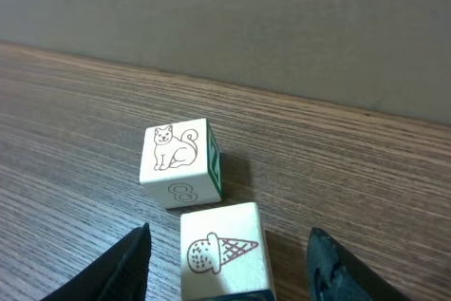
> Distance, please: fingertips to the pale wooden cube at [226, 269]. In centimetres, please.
1.3 cm
